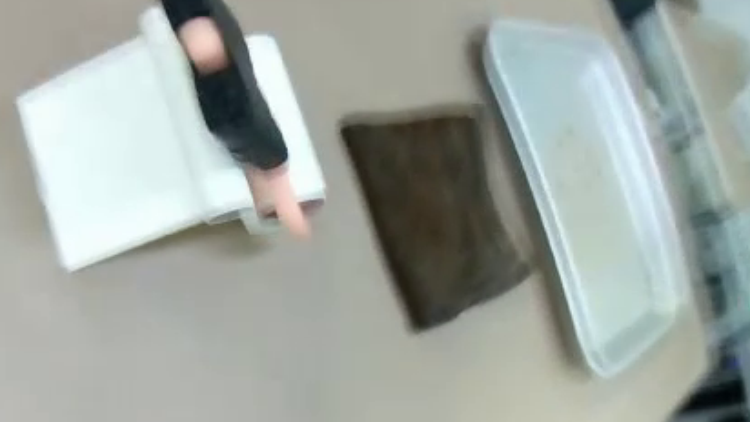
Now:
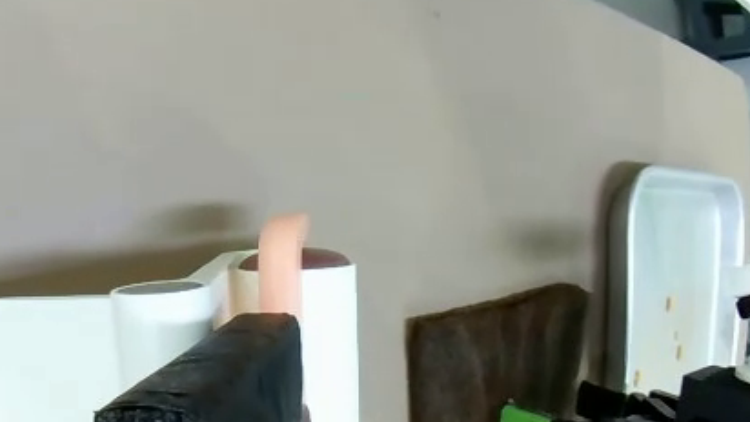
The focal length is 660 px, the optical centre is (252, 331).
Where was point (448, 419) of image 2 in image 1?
[391, 187]
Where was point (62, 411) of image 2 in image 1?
[128, 110]
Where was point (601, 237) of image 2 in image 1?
[480, 82]
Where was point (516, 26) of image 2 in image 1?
out of view
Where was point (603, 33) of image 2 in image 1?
out of view
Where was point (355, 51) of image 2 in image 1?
out of view
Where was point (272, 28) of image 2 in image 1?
out of view
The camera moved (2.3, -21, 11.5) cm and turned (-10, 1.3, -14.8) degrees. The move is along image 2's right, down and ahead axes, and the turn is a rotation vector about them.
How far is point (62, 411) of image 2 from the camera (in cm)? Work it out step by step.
Match in image 1: (128, 110)
Lens distortion: too large to triangulate
Depth by eye ≈ 18.9 cm
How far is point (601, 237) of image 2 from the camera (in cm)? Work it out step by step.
Match in image 1: (480, 82)
Lens distortion: too large to triangulate
Depth by eye ≈ 43.2 cm
